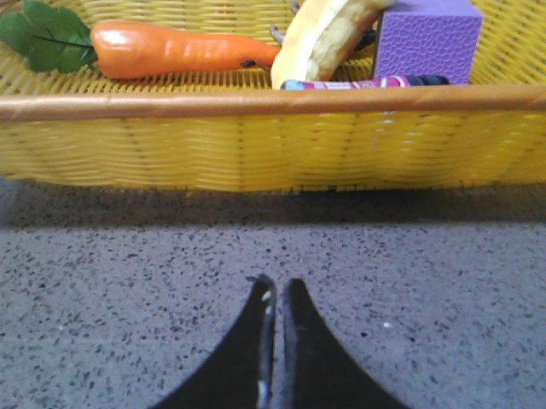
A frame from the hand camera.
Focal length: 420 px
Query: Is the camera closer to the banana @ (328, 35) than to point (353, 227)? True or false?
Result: false
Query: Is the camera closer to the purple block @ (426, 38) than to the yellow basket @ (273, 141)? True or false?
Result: false
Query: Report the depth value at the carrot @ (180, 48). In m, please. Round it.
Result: about 0.30 m
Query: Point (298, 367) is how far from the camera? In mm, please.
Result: about 73 mm
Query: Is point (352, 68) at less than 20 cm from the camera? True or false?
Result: false
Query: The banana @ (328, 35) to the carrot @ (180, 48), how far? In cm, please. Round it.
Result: about 11 cm
